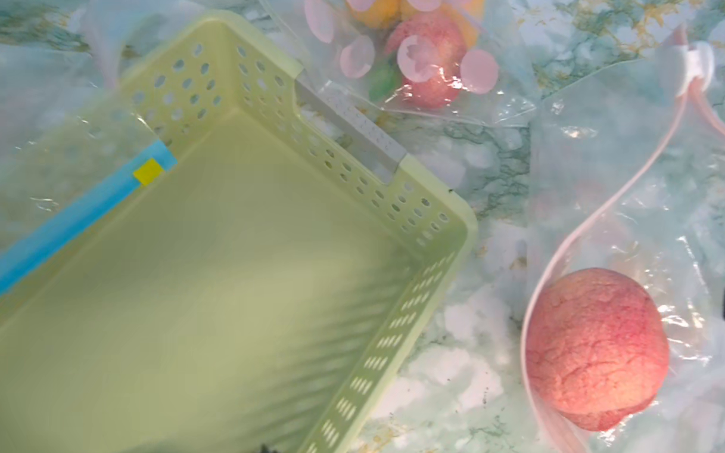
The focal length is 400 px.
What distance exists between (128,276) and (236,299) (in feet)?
0.233

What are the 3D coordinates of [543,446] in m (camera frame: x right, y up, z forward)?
(0.142, -0.161, 0.290)

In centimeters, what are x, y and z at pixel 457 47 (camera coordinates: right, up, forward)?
(6.6, 11.2, 27.1)

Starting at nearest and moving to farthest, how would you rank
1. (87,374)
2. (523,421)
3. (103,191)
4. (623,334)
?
(623,334) < (103,191) < (87,374) < (523,421)

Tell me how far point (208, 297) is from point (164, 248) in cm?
4.6

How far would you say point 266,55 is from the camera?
10.92 inches

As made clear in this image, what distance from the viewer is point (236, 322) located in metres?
0.290

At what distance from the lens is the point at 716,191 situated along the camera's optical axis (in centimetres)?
39.3

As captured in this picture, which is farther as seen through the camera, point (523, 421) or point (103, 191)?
point (523, 421)

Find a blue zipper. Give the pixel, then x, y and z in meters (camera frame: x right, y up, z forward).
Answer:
(2,263), at (-0.186, -0.019, 0.232)

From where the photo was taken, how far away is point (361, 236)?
32.3 centimetres

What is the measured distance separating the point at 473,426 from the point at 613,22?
1.455 feet

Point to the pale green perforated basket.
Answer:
[433, 263]

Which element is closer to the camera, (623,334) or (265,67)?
(623,334)

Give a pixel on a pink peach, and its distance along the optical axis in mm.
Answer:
[597, 346], 215 mm

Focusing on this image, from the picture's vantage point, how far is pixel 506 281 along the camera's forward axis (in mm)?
329

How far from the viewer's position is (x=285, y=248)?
312 mm

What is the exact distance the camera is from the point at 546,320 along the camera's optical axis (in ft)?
0.761

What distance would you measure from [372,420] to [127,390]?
16.1 centimetres

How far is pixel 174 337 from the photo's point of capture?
28.2 centimetres
